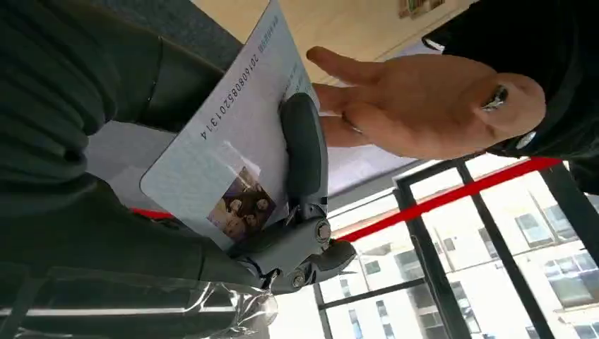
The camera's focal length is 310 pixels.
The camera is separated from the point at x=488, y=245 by 106.6 inches.
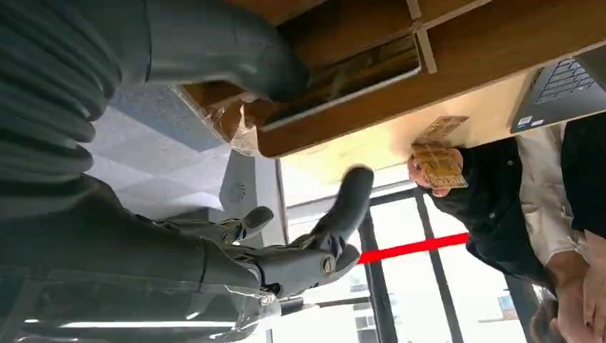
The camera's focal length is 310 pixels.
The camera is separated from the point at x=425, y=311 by 114.7 inches.
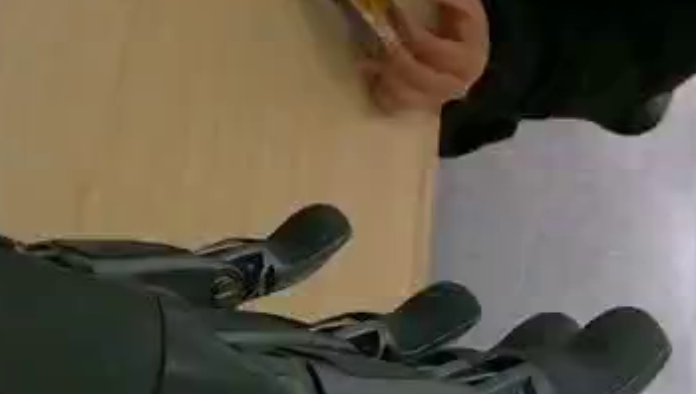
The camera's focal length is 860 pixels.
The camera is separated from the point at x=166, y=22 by 19.8 inches.
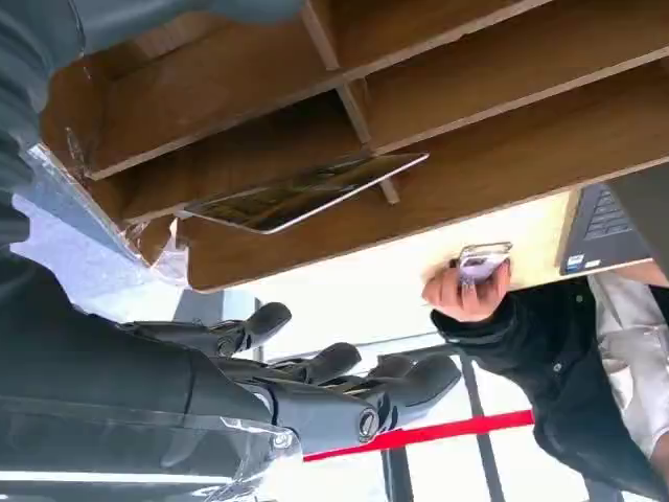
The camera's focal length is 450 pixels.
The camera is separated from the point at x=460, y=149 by 6.7 inches.
